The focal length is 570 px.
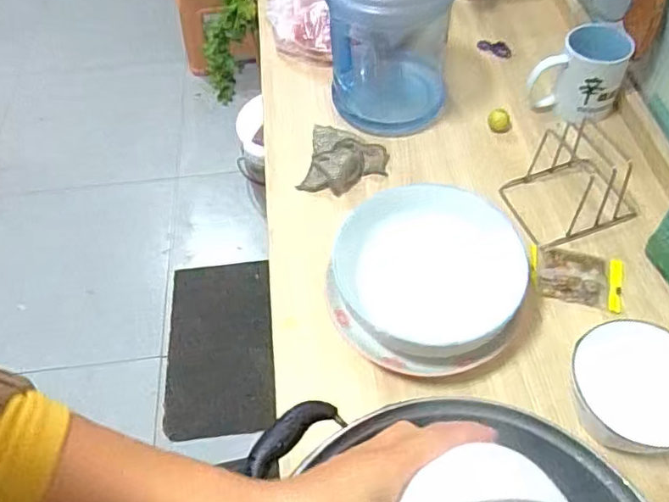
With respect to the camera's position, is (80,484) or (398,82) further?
(398,82)

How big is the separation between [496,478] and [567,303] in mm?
307

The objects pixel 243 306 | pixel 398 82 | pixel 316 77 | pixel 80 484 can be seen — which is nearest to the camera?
pixel 80 484

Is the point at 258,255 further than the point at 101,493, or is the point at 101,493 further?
the point at 258,255

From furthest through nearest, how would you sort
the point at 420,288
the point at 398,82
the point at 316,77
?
the point at 316,77 > the point at 398,82 > the point at 420,288

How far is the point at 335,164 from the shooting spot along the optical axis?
2.197 ft

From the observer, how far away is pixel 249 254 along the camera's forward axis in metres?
1.505

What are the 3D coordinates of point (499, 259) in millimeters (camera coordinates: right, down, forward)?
(173, 9, 586)

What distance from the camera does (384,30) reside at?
648 millimetres

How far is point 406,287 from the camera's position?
2.009 feet

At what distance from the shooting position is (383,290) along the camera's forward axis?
0.614 meters

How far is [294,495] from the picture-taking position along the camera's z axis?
0.286 meters

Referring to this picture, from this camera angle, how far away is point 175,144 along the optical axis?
5.711ft

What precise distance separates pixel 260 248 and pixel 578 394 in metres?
1.120

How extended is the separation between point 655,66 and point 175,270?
117.6cm

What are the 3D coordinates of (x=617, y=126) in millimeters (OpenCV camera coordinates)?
(375, -164, 737)

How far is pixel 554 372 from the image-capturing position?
545 mm

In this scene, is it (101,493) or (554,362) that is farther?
(554,362)

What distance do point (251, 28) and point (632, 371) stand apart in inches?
30.95

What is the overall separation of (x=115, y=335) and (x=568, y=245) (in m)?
1.096

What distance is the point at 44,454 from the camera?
0.257 m

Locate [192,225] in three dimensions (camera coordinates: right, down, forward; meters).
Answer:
(-0.389, -0.068, 1.558)

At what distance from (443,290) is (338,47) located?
0.324 meters
